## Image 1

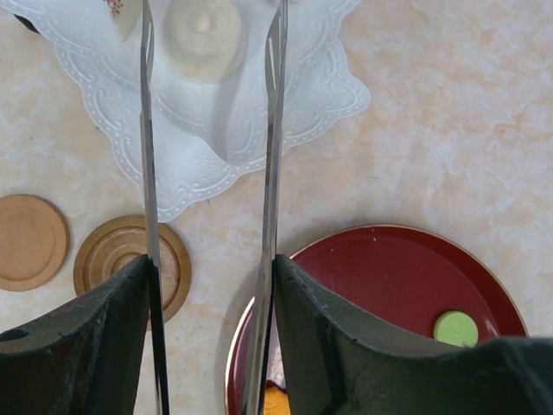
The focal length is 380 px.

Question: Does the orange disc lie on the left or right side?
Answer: Left.

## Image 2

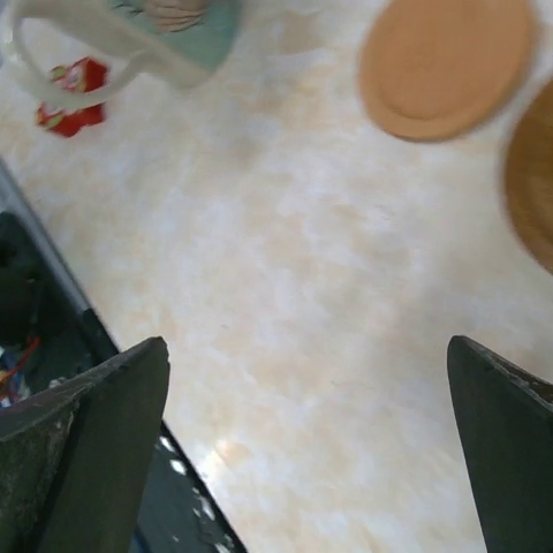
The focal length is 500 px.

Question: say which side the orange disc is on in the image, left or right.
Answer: Right.

